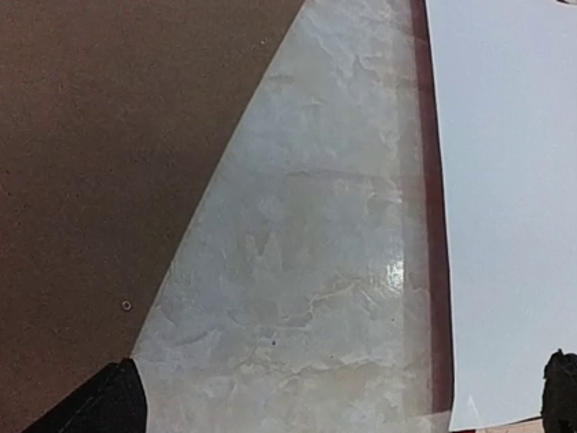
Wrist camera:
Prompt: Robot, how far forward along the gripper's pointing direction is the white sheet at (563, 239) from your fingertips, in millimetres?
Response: 217

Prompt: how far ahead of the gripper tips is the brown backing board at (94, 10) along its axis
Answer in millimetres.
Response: 206

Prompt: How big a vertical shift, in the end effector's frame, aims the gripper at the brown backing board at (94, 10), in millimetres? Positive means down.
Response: -50

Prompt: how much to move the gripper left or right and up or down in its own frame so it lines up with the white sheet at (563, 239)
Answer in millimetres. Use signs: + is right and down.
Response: (+178, +126)

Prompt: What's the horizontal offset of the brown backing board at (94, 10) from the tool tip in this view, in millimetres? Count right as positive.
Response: -144

